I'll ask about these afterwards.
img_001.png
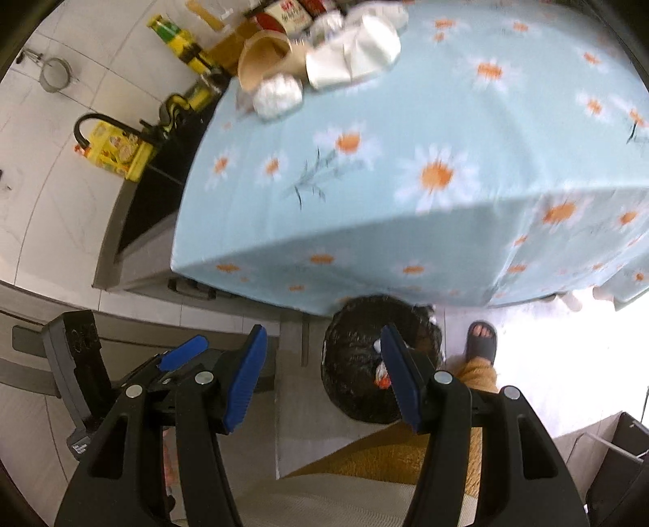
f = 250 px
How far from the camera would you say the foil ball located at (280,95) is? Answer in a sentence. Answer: The z-distance from the camera to the foil ball located at (280,95) is 0.201 m.
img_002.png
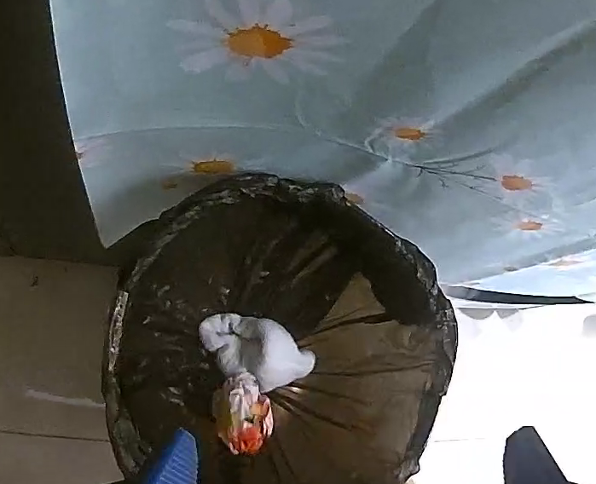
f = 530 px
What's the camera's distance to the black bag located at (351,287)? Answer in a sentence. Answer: The black bag located at (351,287) is at a depth of 0.427 m.
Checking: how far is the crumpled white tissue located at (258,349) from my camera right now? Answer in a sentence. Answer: Seen from the camera, the crumpled white tissue located at (258,349) lies at a depth of 0.426 m.
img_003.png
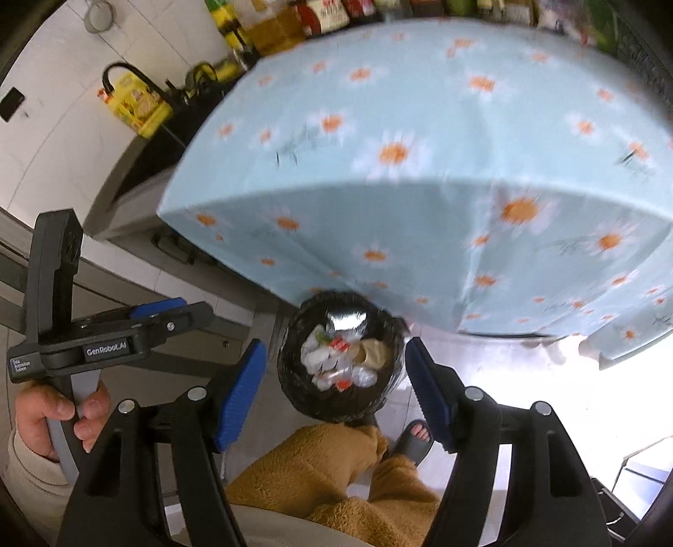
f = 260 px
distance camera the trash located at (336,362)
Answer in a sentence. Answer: In this image, the depth of the trash located at (336,362) is roughly 0.507 m.
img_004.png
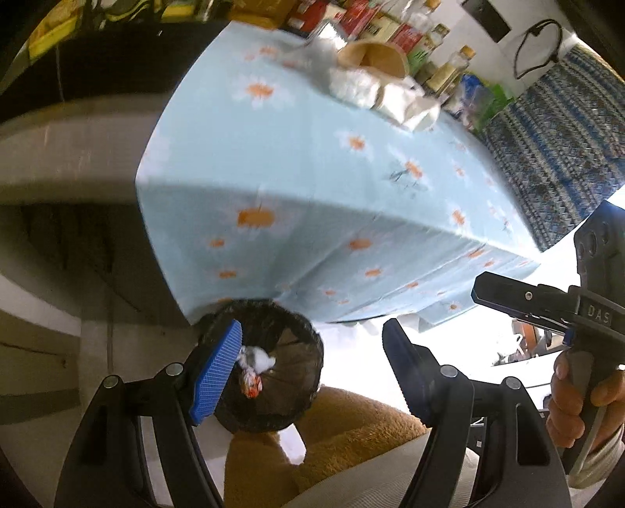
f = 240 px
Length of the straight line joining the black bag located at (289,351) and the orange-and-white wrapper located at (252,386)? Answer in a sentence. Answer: Taking depth into account, the black bag located at (289,351) and the orange-and-white wrapper located at (252,386) are 0.115 m apart.
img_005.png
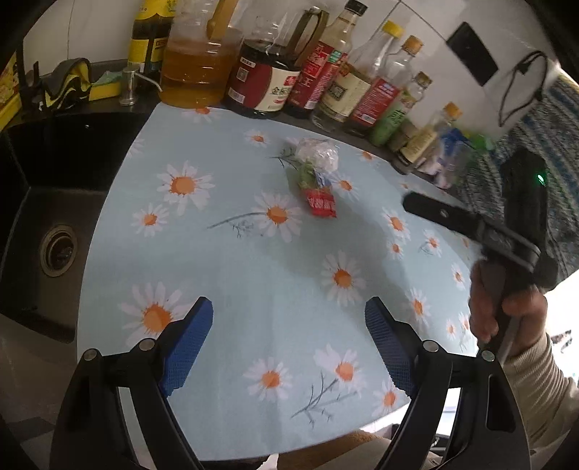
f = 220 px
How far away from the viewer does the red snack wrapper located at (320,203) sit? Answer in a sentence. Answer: The red snack wrapper located at (320,203) lies at roughly 0.252 m from the camera.
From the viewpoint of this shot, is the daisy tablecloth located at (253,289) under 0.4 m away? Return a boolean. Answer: true
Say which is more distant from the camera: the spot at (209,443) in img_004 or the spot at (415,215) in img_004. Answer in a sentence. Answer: As for the spot at (209,443) in img_004 and the spot at (415,215) in img_004, the farther away is the spot at (209,443) in img_004.
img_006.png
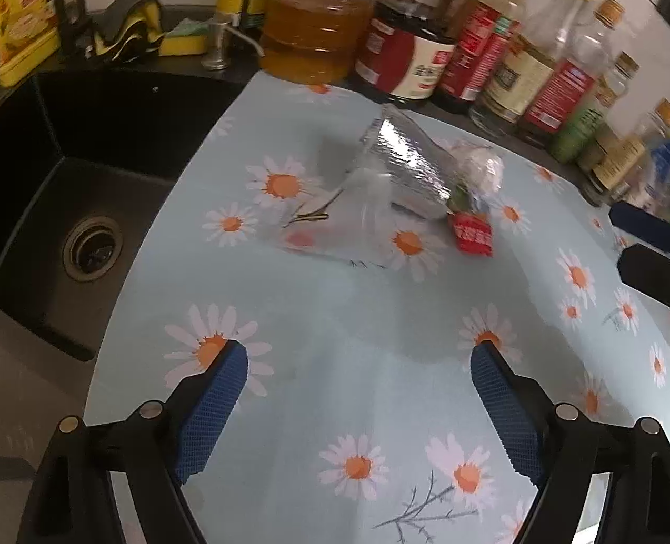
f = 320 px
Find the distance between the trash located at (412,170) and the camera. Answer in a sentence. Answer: The photo places the trash located at (412,170) at a depth of 0.220 m.
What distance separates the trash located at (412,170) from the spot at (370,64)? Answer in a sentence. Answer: The trash located at (412,170) and the spot at (370,64) sit about 0.169 m from each other.
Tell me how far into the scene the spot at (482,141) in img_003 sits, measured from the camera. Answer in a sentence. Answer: Relative to the camera, the spot at (482,141) in img_003 sits at a depth of 0.137 m.
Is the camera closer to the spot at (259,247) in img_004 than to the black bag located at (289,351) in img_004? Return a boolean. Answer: true
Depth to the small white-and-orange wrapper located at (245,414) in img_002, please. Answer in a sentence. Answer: The distance from the camera to the small white-and-orange wrapper located at (245,414) in img_002 is 0.396 m.
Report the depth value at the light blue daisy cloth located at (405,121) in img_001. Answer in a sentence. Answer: The distance from the camera to the light blue daisy cloth located at (405,121) in img_001 is 0.154 m.
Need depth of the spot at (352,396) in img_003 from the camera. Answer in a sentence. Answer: From the lens, the spot at (352,396) in img_003 is about 0.497 m away.
